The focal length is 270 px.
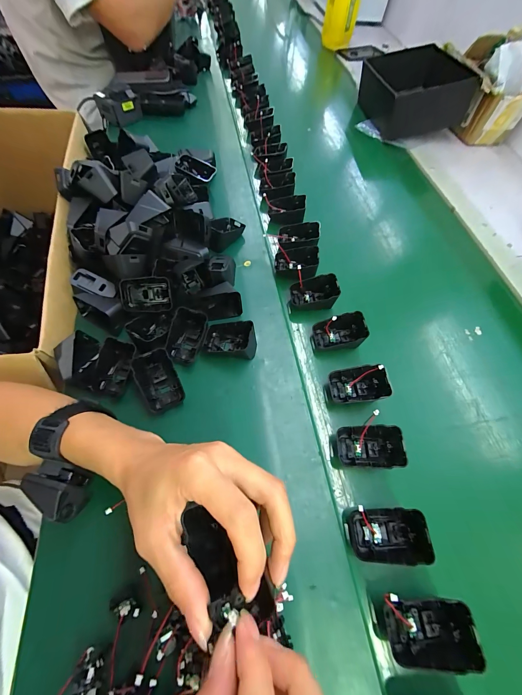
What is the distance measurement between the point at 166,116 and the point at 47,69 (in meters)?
0.51

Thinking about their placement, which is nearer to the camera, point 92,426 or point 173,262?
point 92,426

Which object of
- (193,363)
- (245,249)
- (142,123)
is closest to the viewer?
(193,363)

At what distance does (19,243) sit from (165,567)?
81.5 cm

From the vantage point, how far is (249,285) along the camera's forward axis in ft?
1.42

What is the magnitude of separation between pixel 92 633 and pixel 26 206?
0.84 m

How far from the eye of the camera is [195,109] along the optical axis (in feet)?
2.25

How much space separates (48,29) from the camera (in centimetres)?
72.9

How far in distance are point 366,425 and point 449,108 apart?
78.6cm

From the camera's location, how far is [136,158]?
1.443ft

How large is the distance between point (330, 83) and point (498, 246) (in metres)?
1.03

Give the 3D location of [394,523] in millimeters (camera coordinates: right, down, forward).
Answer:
(137, 181, 282)

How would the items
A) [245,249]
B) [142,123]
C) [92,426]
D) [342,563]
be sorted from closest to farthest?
[92,426], [342,563], [245,249], [142,123]

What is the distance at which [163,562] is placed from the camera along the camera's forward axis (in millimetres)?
160

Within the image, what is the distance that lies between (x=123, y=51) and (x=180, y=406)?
1078 millimetres

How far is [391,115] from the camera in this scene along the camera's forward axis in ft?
2.21

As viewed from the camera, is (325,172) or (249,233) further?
(325,172)

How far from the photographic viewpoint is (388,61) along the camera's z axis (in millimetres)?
729

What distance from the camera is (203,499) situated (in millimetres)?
159

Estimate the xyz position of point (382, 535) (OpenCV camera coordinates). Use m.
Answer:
(0.123, 0.191, 0.279)

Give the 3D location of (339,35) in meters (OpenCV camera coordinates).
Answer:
(0.271, -1.080, 0.948)

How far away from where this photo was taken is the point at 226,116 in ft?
2.20

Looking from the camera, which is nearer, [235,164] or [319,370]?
[319,370]
